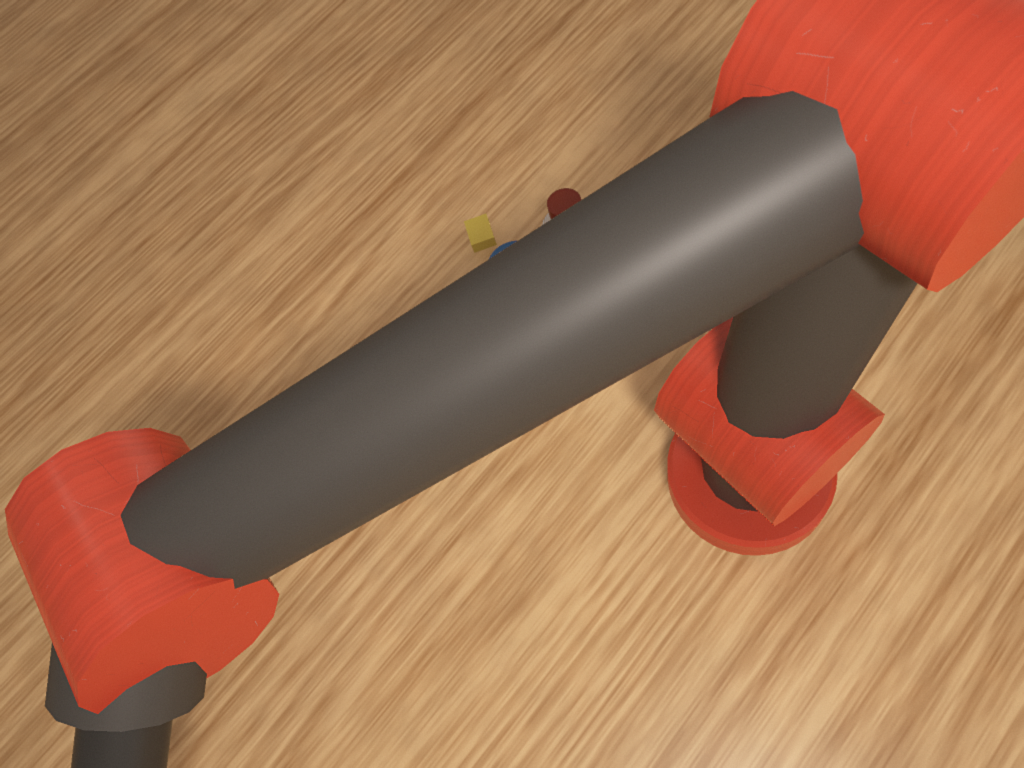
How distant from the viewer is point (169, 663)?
1.188 ft

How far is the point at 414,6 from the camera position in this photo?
0.960 metres

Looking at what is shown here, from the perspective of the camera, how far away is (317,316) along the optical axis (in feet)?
2.529

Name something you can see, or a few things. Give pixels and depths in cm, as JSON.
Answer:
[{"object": "block", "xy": [480, 233], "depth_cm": 75.8}]

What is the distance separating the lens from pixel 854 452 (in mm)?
490

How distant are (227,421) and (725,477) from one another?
0.499m

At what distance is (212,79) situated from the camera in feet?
3.209

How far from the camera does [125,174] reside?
3.051 feet

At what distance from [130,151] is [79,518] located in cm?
75.8

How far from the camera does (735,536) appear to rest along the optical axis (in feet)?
1.824

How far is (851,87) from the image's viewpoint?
0.823ft

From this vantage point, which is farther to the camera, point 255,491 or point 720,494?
point 720,494

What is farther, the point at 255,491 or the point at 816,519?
the point at 816,519

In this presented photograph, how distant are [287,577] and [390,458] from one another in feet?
1.299

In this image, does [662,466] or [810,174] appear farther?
[662,466]

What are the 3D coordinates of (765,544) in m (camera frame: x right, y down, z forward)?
(0.191, 0.121, 0.551)

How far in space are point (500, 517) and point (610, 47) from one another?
0.569 metres

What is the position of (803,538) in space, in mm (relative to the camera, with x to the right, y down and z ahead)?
(226, 120, 567)
